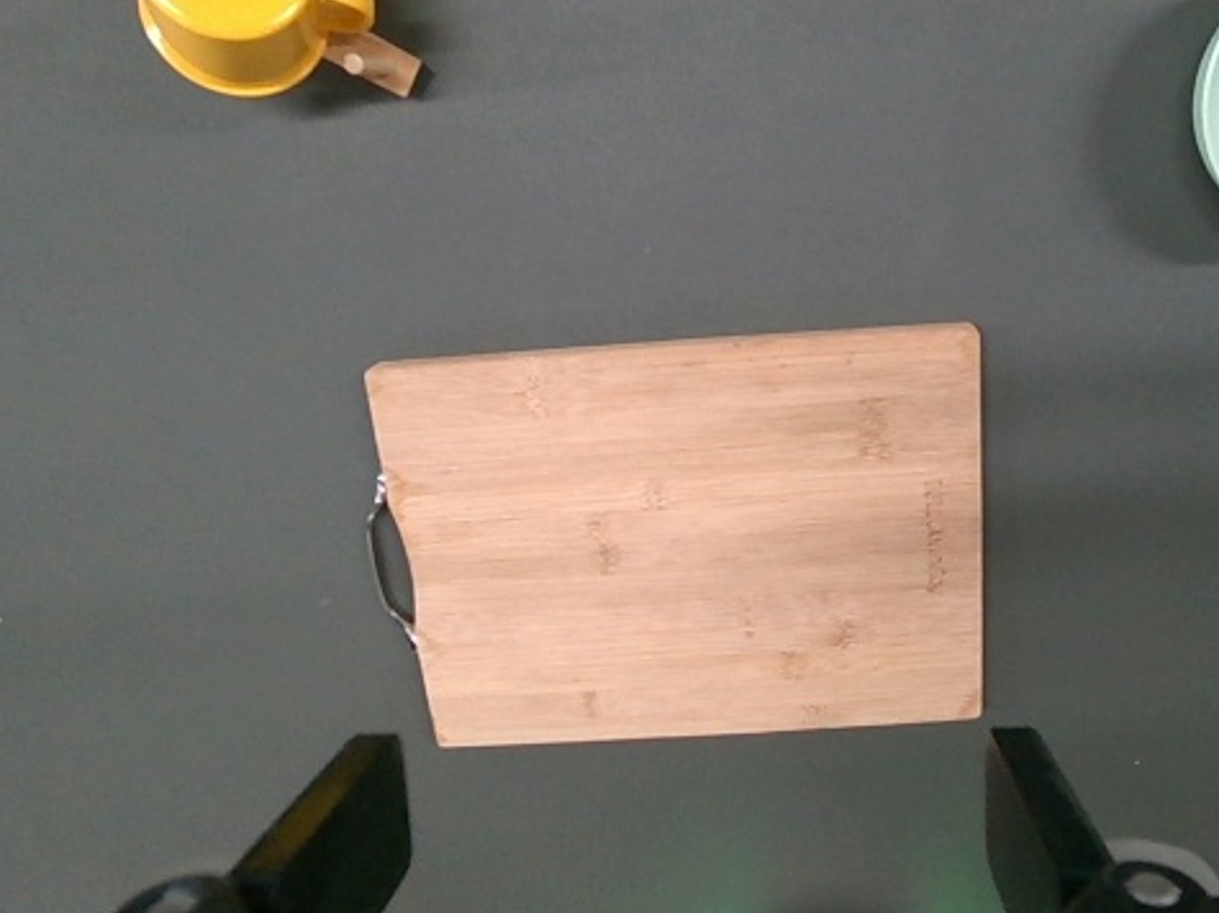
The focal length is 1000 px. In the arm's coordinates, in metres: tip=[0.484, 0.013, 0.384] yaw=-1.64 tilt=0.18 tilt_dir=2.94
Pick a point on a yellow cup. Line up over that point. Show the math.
Yellow cup: pixel (237, 3)
Going straight down, the gripper lands at: (758, 350)
Error right in the image ≈ -0.202 m
Error up in the image ≈ 0.164 m
Image right, in the arm's axes = (cos(yaw), sin(yaw)) = (cos(-1.64), sin(-1.64)) = (-0.069, -0.998)
Image up, in the arm's axes = (-sin(yaw), cos(yaw)) = (0.998, -0.069)
Move = error right × image right + error up × image up = -0.202 × (-0.069, -0.998) + 0.164 × (0.998, -0.069) = (0.178, 0.190) m
New position = tip + move = (0.484, 0.013) + (0.178, 0.190) = (0.662, 0.203) m
Length of the move = √(0.178² + 0.190²) = 0.260 m
Already lined up (within 0.02 m)? 0.260 ≥ 0.02, so no
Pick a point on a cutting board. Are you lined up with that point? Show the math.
Cutting board: pixel (694, 537)
Going straight down, the gripper lands at: (758, 350)
Error right in the image ≈ -0.038 m
Error up in the image ≈ -0.107 m
Image right, in the arm's axes = (cos(yaw), sin(yaw)) = (cos(-1.64), sin(-1.64)) = (-0.069, -0.998)
Image up, in the arm's axes = (-sin(yaw), cos(yaw)) = (0.998, -0.069)
Move = error right × image right + error up × image up = -0.038 × (-0.069, -0.998) + (-0.107) × (0.998, -0.069) = (-0.104, 0.045) m
New position = tip + move = (0.484, 0.013) + (-0.104, 0.045) = (0.380, 0.058) m
Length of the move = √((-0.104)² + 0.045²) = 0.113 m
Lined up (within 0.02 m)? 0.113 ≥ 0.02, so no
